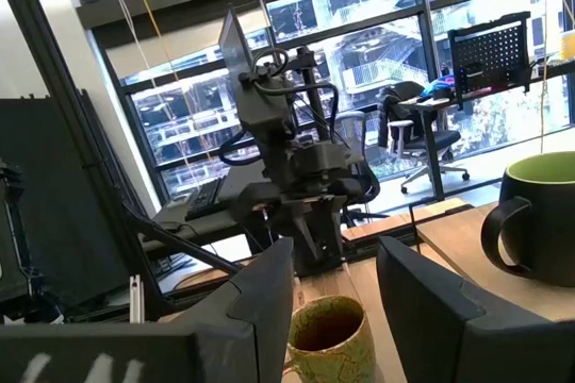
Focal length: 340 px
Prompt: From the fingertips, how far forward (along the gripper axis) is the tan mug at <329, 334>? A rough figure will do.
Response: 26 cm

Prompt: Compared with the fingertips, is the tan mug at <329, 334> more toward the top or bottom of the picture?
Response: bottom

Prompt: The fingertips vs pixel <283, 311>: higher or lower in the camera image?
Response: higher

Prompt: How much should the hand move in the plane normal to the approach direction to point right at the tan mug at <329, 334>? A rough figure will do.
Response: right 2 cm, then down 28 cm

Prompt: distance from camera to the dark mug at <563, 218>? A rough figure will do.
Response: 28 cm

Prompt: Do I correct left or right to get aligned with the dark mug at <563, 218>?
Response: right

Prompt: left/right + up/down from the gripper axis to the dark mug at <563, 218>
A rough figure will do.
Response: right 20 cm, then down 6 cm

